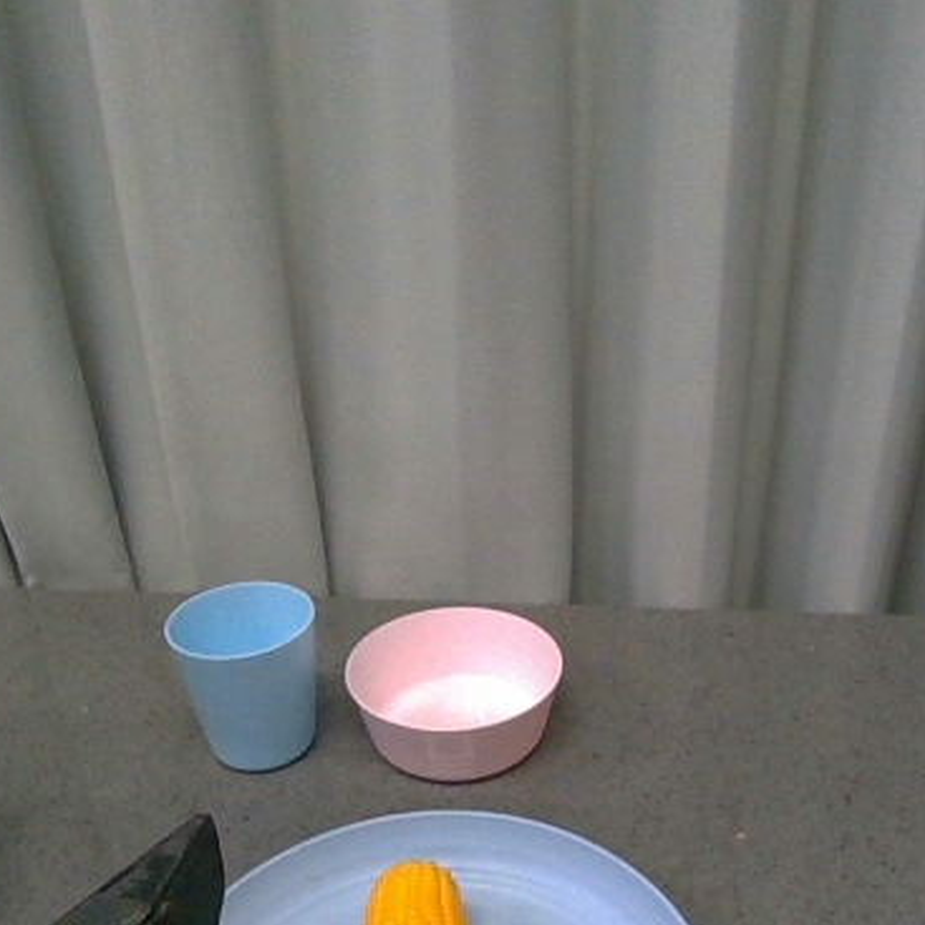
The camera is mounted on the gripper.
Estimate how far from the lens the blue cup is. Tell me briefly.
Looks like 0.500 m.

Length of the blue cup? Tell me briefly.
I'd put the blue cup at 0.103 m.

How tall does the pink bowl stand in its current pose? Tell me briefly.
I'd say 0.042 m.

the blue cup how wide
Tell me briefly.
It's about 0.066 m across.

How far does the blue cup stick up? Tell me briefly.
I'd say 0.083 m.

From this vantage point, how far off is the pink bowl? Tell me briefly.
0.602 m.

